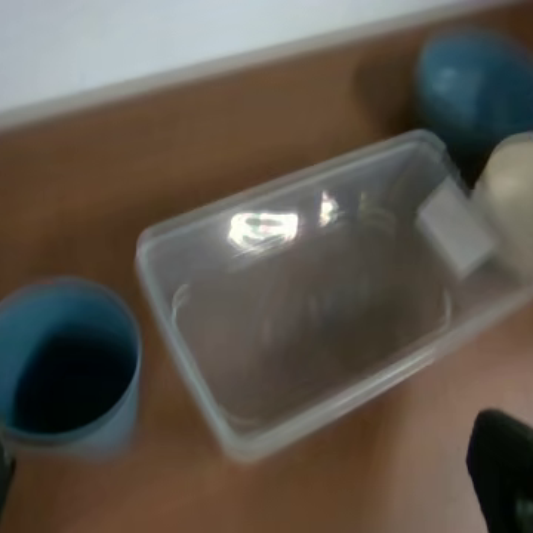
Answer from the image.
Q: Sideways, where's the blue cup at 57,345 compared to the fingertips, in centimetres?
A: It's 13.3 centimetres to the left.
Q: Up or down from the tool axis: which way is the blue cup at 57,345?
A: In gripper coordinates, the vertical direction toward the blue cup at 57,345 is down.
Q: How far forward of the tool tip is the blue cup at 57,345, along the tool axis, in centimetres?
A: That'd be 21.2 centimetres.
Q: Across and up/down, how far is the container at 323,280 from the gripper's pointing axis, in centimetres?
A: Go 8.2 centimetres to the right and 15.9 centimetres down.
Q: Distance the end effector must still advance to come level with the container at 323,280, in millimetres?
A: About 371 millimetres.
